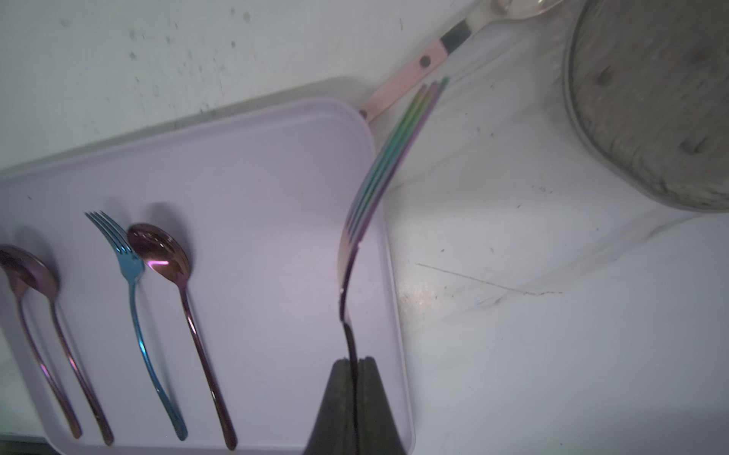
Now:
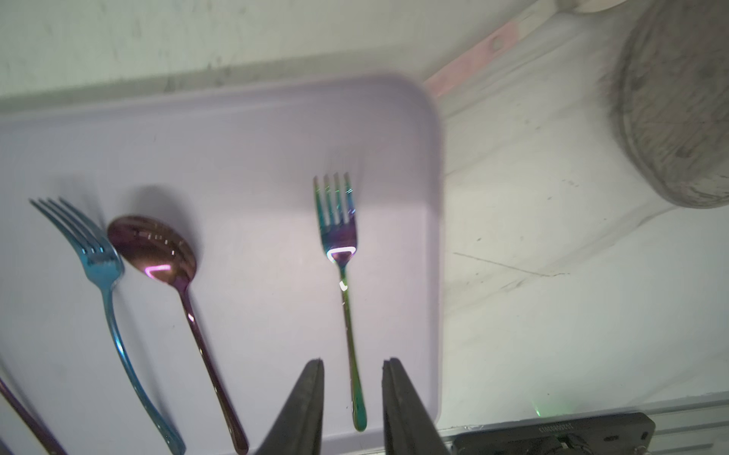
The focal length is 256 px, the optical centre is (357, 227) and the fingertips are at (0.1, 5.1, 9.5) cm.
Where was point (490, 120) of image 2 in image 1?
[437, 131]
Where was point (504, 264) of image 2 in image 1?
[476, 278]
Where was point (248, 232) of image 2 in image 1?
[229, 239]
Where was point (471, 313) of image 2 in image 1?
[443, 331]
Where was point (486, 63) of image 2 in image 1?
[419, 79]
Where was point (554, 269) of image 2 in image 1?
[541, 286]
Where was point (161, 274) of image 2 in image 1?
[163, 271]
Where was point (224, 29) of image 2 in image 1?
[211, 82]
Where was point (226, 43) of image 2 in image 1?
[212, 91]
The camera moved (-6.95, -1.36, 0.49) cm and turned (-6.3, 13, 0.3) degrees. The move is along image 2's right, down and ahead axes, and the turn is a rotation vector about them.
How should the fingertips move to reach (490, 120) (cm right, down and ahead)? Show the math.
Same point in image 1: (437, 131)
Lens distortion: small
With the camera's turn undone = (437, 131) rotated by (6.3, -13, -0.3) degrees = (378, 102)
Shift in x = 378 − 490 = -112 px
Pixels from centre = 378 − 357 = 21 px
Depth = (focal length × move right − pixels from centre × move ahead) / shift = (256 × (-6.95) − 21 × 0.49) / (-112) = (-1779.2 − 10.29) / (-112) = -1789.49 / (-112) = 16.0 cm
Right of the camera ≈ 8.4 cm
Down from the camera ≈ -6.3 cm
From the fingertips = (right, down, depth) − fingertips = (8.4, -6.3, 16.0) − (0.1, 5.1, 9.5) = (8.3, -11.4, 6.5) cm
Is that point where the fingertips would close? no
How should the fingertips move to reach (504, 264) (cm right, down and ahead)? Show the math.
Same point in image 1: (476, 278)
Lens distortion: small
With the camera's turn undone = (476, 278) rotated by (6.3, -13, -0.3) degrees = (410, 246)
Shift in x = 410 − 504 = -94 px
Pixels from centre = 410 − 357 = 53 px
Depth = (focal length × move right − pixels from centre × move ahead) / shift = (256 × (-6.95) − 53 × 0.49) / (-94) = (-1779.2 − 25.97) / (-94) = -1805.17 / (-94) = 19.2 cm
Right of the camera ≈ 11.1 cm
Down from the camera ≈ 2.6 cm
From the fingertips = (right, down, depth) − fingertips = (11.1, 2.6, 19.2) − (0.1, 5.1, 9.5) = (11.0, -2.5, 9.7) cm
Is that point where the fingertips would close? no
